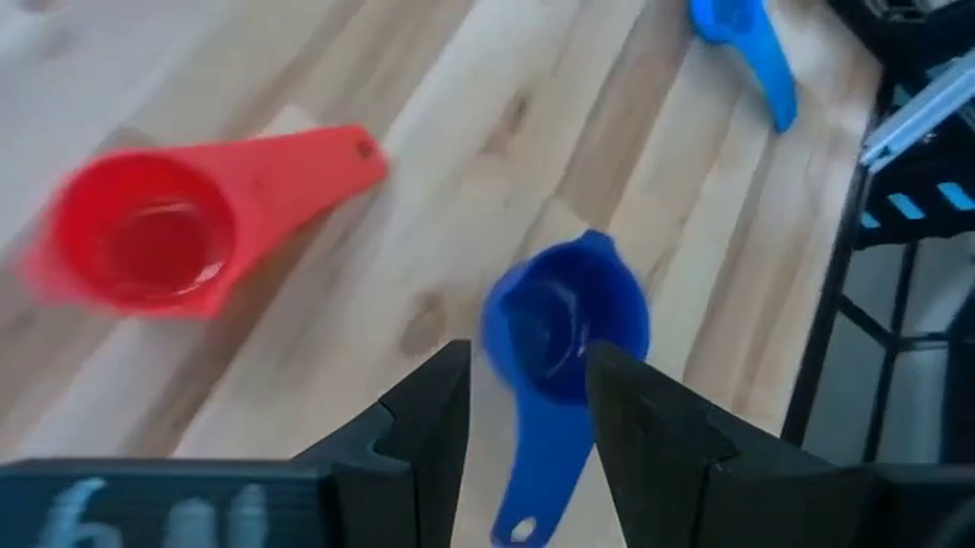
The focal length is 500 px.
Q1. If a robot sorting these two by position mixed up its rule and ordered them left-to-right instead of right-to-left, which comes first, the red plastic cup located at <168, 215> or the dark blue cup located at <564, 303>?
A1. The red plastic cup.

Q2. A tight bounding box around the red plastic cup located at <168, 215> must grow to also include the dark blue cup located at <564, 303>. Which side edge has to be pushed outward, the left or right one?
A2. Right.

